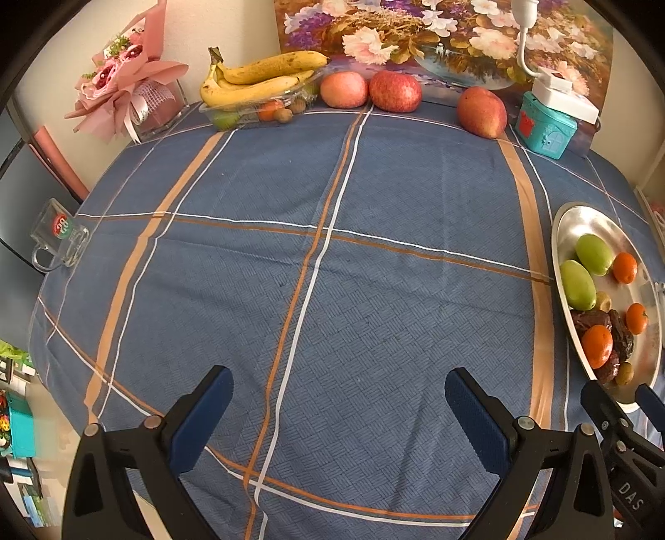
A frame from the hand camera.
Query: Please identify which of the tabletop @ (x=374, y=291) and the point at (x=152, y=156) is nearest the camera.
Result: tabletop @ (x=374, y=291)
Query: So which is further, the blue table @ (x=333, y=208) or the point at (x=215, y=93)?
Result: point at (x=215, y=93)
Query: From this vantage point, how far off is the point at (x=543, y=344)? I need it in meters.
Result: 0.160
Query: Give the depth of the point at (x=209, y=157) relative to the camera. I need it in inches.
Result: 11.9
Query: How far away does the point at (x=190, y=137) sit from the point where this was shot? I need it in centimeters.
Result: 34.9
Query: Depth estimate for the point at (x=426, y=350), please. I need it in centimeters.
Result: 17.3
